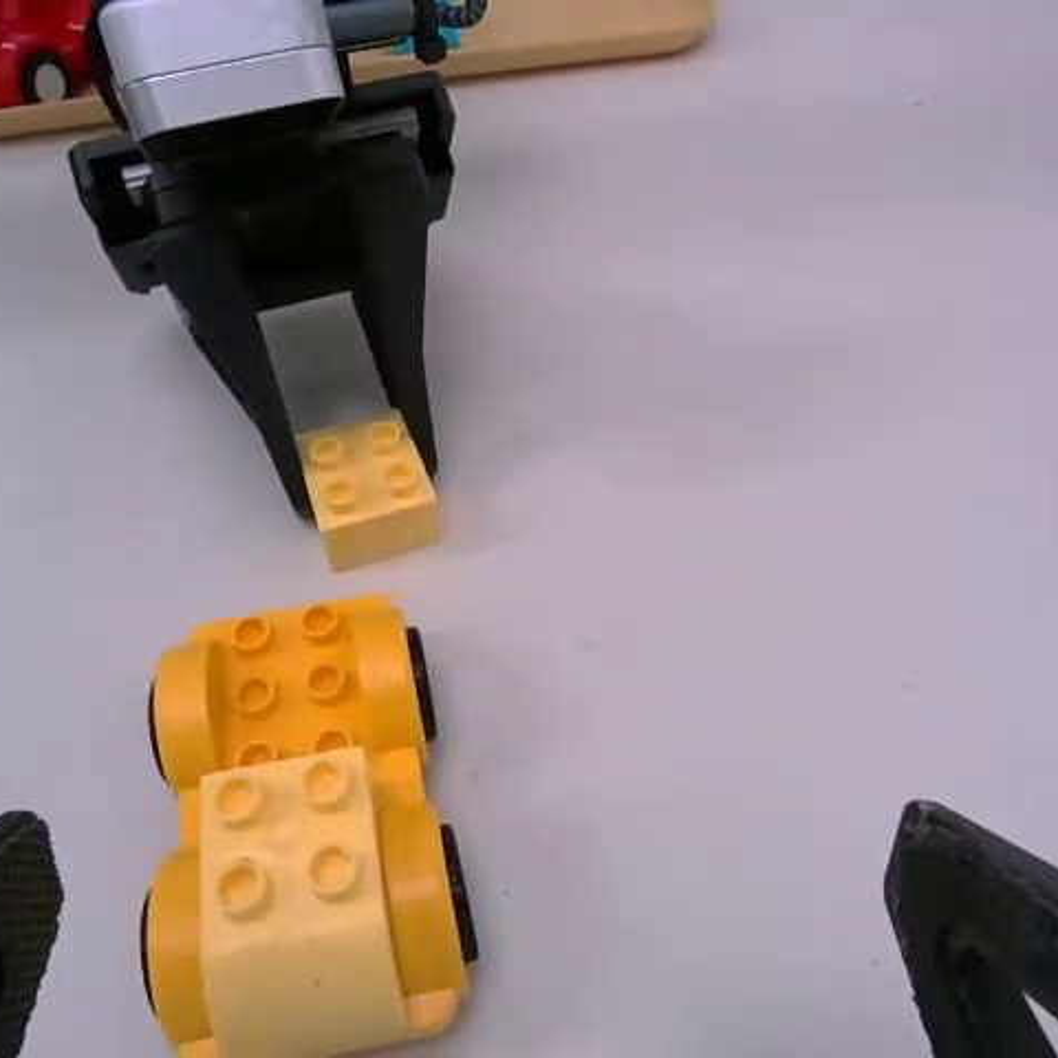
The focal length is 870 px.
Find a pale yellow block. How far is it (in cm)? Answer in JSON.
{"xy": [296, 935], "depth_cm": 14.6}
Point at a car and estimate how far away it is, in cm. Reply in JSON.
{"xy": [7, 54], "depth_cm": 37.8}
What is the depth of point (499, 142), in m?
0.375
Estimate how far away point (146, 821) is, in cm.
20.1
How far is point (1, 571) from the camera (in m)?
0.247
